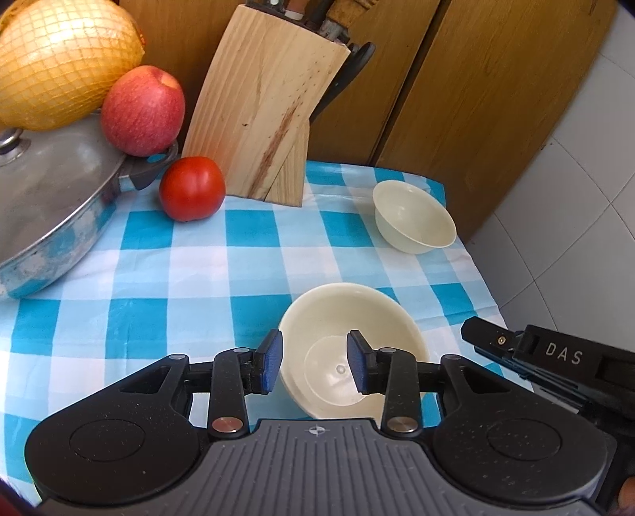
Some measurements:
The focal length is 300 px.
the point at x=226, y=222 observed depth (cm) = 30.2
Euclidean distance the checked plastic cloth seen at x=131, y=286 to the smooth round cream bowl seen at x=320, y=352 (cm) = 17.6
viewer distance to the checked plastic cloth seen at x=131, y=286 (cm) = 22.7
